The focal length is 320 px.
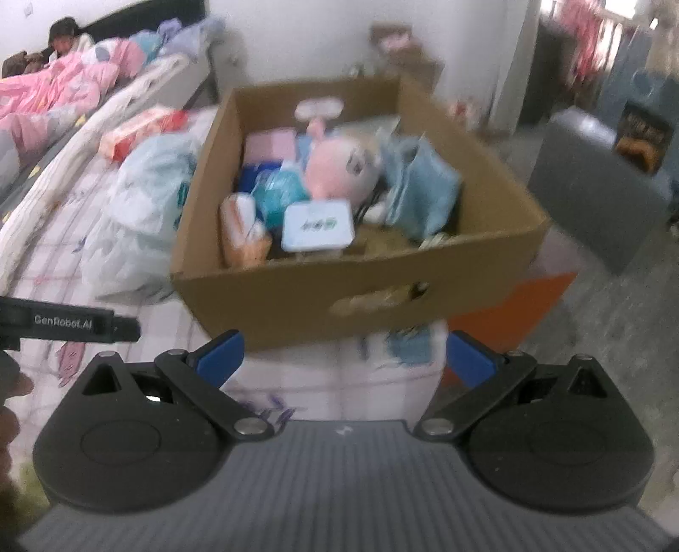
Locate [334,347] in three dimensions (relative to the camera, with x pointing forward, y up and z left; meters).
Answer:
(0.289, -0.077, 0.013)

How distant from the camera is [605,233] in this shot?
37.18 inches

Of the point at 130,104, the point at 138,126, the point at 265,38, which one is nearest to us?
the point at 138,126

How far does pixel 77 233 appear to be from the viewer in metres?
0.356

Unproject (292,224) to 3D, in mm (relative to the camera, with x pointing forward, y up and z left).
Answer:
(302, 39, 54)

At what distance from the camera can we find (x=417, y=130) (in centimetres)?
43.6

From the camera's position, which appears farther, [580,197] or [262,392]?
[580,197]

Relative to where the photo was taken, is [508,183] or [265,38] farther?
[265,38]

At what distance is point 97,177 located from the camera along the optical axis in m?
0.454

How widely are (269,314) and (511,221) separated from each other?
9.09 inches

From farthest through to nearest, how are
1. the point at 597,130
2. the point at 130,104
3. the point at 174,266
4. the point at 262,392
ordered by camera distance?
the point at 597,130 > the point at 130,104 > the point at 262,392 > the point at 174,266

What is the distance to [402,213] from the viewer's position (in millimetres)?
339

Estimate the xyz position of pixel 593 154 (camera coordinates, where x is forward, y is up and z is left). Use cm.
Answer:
(83.8, 40.0, -88.8)

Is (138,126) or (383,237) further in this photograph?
(138,126)

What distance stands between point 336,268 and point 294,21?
200.4 cm

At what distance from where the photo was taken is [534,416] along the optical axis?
0.054 meters

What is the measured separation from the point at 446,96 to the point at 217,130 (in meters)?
1.610

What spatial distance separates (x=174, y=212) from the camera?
271 millimetres

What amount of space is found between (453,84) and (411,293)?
1633mm

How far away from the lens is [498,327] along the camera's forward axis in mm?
522

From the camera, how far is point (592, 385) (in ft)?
0.214

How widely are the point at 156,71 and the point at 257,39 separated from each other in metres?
0.956

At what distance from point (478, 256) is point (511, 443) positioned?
214mm
